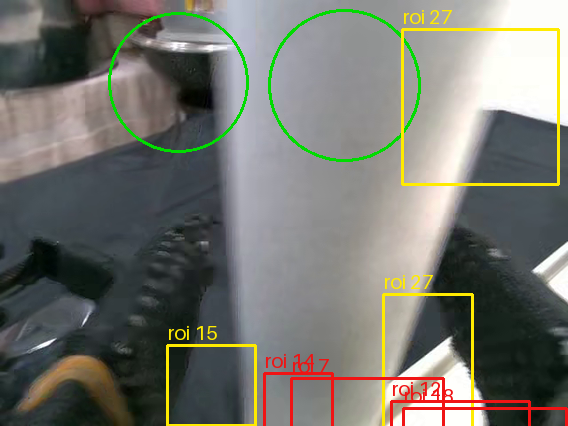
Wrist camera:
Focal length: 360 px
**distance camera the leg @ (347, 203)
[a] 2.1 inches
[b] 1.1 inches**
a

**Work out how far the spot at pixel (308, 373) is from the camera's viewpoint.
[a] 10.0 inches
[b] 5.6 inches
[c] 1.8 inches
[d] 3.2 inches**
d

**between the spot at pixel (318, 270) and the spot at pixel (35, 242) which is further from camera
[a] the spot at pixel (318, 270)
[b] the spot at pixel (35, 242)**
b

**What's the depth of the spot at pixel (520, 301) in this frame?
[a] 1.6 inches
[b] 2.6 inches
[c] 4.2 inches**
b

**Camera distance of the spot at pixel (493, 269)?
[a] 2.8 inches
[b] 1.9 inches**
a

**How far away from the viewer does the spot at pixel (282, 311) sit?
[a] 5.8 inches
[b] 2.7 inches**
b

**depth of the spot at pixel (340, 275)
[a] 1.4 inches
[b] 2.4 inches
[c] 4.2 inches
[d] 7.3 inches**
b

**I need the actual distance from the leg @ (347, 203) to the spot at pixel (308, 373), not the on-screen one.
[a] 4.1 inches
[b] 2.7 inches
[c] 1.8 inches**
c

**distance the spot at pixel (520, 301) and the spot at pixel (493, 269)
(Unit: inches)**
0.3 inches

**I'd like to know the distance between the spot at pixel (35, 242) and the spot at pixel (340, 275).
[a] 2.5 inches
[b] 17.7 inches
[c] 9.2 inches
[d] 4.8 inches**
c

